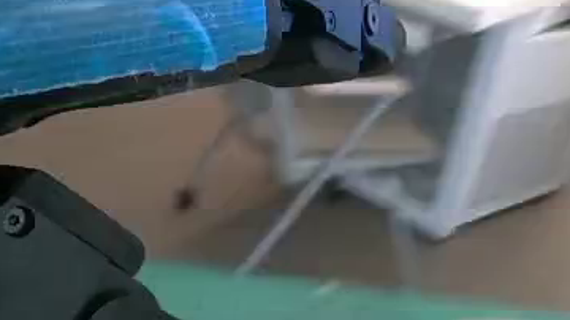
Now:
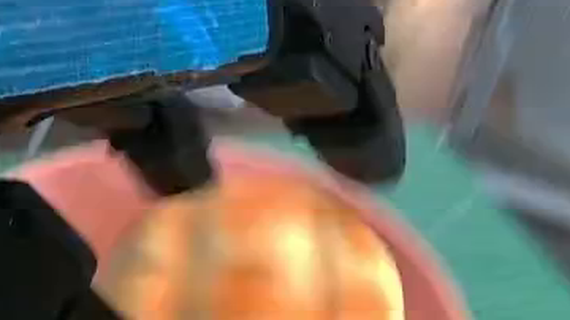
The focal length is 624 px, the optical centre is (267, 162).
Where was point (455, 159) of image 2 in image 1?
out of view
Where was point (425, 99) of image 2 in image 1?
out of view
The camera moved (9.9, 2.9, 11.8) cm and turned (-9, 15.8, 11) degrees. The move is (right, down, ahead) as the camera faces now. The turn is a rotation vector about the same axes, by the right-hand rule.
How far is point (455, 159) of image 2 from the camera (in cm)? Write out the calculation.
In image 1: out of view, so can't triangulate
Depth by eye ≈ 47.7 cm
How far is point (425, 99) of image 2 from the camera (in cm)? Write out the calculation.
In image 1: out of view, so can't triangulate
Depth by eye ≈ 196.5 cm
